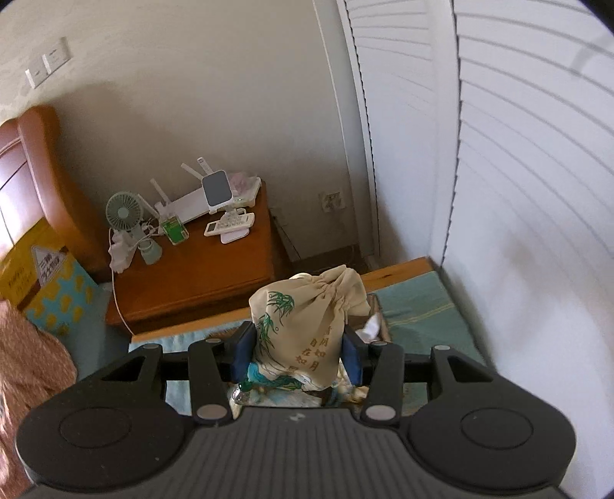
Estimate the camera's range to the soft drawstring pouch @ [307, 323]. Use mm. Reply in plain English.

I'd estimate 126 mm.

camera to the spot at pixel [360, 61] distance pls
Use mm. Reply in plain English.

That's 564 mm.

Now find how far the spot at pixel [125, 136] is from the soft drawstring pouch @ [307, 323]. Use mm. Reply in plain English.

Somewhere around 851 mm.

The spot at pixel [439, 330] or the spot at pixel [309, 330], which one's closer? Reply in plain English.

The spot at pixel [309, 330] is closest.

